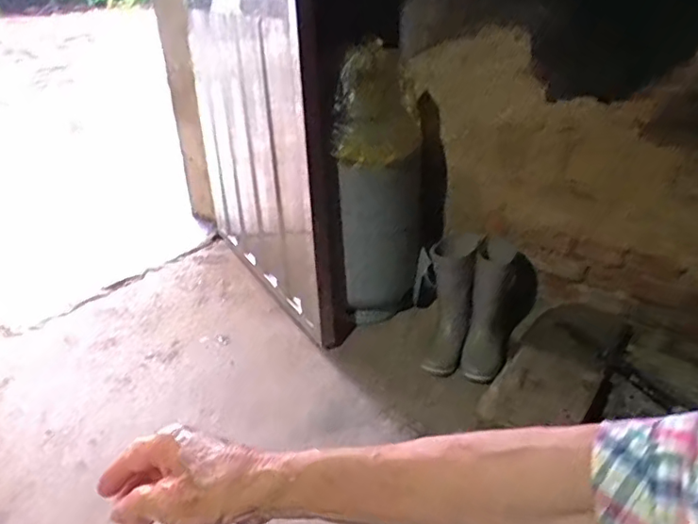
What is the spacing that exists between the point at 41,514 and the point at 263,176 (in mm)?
984

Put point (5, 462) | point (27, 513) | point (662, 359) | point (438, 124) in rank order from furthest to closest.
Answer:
1. point (438, 124)
2. point (662, 359)
3. point (5, 462)
4. point (27, 513)

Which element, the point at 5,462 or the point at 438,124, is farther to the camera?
the point at 438,124

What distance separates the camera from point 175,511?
1.157 feet

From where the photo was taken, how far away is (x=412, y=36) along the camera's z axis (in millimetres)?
2025

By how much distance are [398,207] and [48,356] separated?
37.95 inches

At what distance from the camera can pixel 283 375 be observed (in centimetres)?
139.7

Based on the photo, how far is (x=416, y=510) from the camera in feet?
1.10

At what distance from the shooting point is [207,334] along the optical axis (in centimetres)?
159.1

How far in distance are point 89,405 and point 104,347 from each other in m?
0.24

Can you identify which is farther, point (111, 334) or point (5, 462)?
point (111, 334)

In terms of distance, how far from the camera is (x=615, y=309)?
1.44m

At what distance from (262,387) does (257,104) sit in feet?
2.43

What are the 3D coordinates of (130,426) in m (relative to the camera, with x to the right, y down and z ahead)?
(-0.467, 0.352, 1.245)

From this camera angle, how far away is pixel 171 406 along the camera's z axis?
1298 millimetres

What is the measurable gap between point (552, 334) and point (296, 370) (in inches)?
23.59

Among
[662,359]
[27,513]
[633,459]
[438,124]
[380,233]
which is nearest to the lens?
[633,459]

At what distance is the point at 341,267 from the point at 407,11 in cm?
106.4

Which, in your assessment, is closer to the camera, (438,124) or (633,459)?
(633,459)

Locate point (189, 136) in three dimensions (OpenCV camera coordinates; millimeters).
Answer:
(-640, -504, 2331)

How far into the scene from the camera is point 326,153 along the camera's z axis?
1.34 meters

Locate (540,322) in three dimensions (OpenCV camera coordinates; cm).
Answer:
(41.6, 13.2, 126.2)

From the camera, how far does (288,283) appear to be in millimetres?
1648
